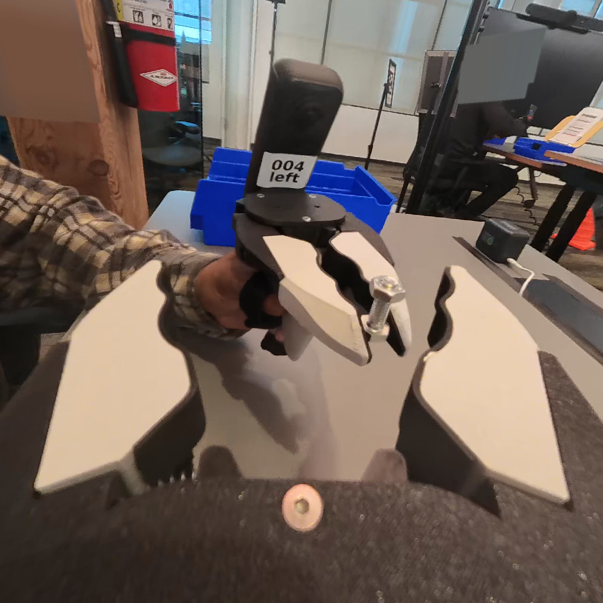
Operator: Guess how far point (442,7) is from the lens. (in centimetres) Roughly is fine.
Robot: 412
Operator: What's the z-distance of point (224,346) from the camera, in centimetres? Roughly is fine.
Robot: 33
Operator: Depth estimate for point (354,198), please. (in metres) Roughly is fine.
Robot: 0.45
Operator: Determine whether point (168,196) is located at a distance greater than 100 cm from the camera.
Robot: No
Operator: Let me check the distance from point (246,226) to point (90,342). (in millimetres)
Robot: 129
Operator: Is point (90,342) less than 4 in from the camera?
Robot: Yes
